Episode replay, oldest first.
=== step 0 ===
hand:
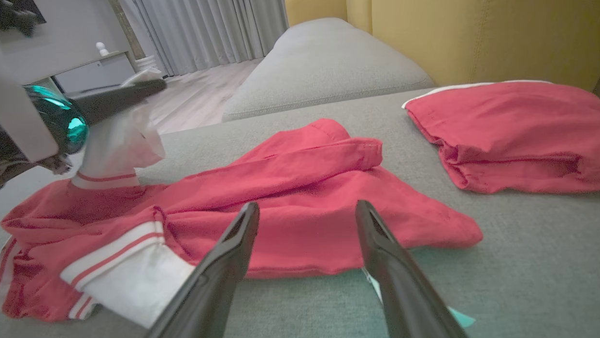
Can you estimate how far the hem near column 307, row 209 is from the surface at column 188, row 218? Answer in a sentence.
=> My estimate is 3.5 inches.
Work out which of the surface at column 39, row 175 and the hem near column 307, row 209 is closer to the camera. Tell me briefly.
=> The hem near column 307, row 209.
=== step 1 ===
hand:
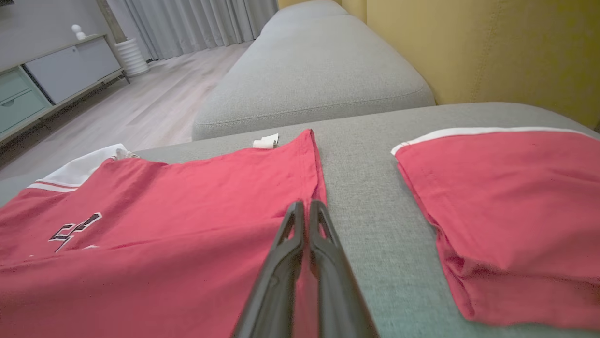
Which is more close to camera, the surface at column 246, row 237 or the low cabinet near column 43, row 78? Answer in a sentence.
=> It's the surface at column 246, row 237.
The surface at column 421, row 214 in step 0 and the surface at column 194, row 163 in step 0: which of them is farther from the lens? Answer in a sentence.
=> The farther one is the surface at column 194, row 163 in step 0.
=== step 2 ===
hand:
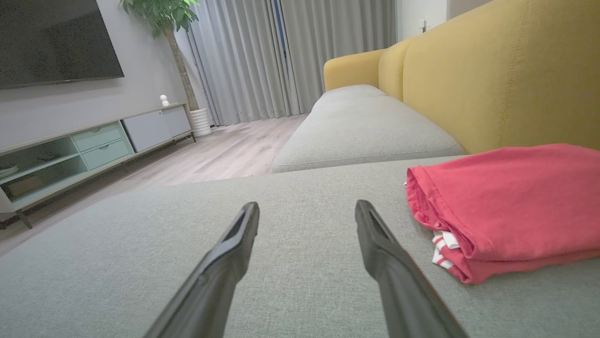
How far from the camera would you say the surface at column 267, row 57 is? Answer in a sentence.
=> The surface at column 267, row 57 sits about 142.6 inches away.
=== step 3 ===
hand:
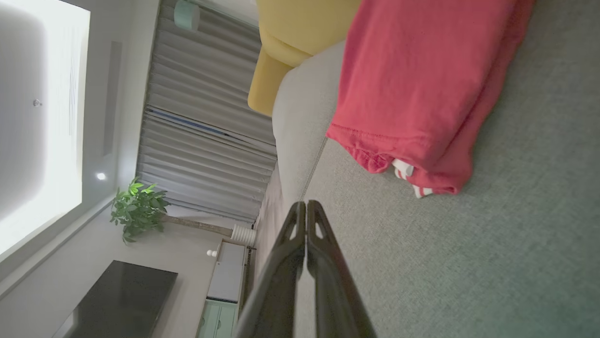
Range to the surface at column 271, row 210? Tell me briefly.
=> Looks like 116.7 inches.
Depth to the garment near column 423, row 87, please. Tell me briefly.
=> About 6.2 inches.
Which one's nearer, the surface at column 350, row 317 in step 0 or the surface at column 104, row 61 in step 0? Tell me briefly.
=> Going with the surface at column 350, row 317 in step 0.
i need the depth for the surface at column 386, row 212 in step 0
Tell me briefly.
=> About 5.5 inches from the camera.
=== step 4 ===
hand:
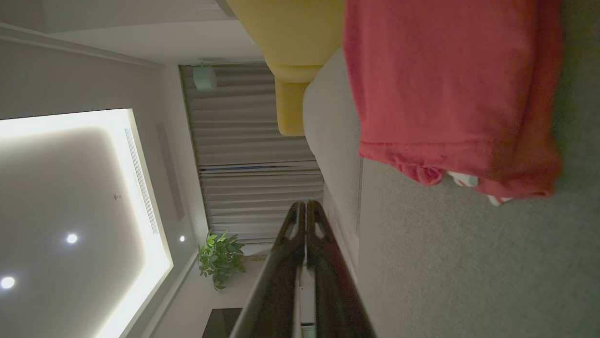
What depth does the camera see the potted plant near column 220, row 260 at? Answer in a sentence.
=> The depth is 130.2 inches.
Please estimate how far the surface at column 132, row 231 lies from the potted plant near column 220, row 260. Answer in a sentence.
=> They're about 46.7 inches apart.
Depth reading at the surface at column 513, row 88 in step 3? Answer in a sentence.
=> I'd estimate 5.2 inches.
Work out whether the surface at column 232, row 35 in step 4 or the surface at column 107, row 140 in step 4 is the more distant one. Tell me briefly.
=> the surface at column 107, row 140 in step 4
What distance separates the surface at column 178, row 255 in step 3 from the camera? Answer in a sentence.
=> The camera is 119.5 inches from the surface at column 178, row 255 in step 3.
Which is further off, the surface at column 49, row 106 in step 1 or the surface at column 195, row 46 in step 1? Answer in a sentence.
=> The surface at column 195, row 46 in step 1 is deeper.
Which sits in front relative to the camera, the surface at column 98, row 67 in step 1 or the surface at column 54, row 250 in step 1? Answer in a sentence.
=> It looks like the surface at column 54, row 250 in step 1 is nearer.
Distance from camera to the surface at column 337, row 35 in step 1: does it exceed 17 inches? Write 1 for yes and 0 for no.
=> 1
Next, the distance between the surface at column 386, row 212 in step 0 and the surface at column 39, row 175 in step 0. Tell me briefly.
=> About 22.2 inches, straight-line.
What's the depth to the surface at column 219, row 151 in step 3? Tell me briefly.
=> Looks like 149.1 inches.
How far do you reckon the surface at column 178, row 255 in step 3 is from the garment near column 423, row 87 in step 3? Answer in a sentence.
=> I get 139.1 inches.
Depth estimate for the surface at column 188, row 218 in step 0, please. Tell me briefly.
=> 6.8 inches or so.
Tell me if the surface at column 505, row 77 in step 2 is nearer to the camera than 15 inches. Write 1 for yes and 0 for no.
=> 0
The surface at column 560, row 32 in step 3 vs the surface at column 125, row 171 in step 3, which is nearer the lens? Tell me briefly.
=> Looks like the surface at column 560, row 32 in step 3.
